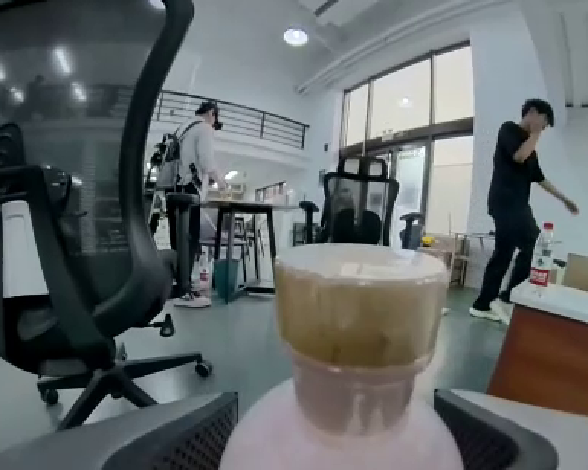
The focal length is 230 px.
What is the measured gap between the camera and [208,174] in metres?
1.77

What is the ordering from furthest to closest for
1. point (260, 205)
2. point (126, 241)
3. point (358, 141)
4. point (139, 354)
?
point (358, 141), point (260, 205), point (139, 354), point (126, 241)

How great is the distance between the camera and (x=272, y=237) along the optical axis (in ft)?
6.26

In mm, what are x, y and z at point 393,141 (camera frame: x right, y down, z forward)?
(1955, -2006, 4430)

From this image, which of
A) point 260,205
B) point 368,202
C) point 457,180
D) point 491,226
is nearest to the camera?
point 368,202

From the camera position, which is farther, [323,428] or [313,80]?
[313,80]

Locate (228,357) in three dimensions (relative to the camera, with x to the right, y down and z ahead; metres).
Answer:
(-0.312, 0.535, 0.940)

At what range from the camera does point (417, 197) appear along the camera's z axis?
3.92 m

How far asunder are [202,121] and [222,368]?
5.702 ft

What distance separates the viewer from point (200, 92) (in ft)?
16.88

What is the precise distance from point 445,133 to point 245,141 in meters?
4.48

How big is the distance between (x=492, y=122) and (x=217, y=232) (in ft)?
12.67

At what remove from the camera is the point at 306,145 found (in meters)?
6.65

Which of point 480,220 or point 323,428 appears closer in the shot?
point 323,428

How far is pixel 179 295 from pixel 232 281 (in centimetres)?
122.1

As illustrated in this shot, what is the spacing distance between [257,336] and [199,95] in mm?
5884

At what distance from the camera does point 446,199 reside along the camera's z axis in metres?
3.42

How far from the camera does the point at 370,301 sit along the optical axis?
4.8cm

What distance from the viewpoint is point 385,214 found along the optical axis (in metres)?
1.48

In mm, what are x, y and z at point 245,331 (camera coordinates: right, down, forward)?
(-287, 530, 1220)

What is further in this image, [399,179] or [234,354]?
[399,179]

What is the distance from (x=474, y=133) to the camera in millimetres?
2802

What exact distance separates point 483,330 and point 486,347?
0.993ft
